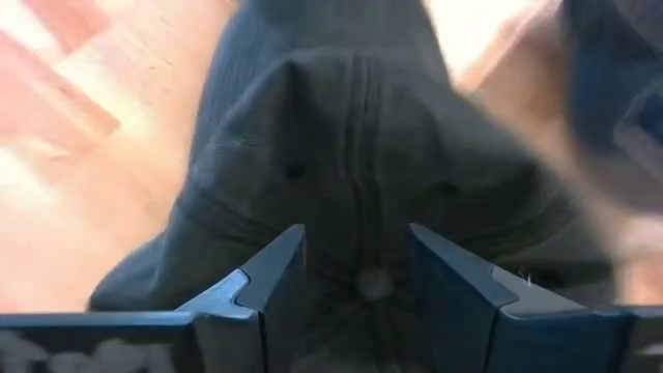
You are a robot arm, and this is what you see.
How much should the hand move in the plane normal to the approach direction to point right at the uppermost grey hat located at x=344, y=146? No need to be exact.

Go 0.01m to the left and 0.03m up.

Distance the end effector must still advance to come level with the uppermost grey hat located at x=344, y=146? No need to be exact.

About 0.02m, forward only.

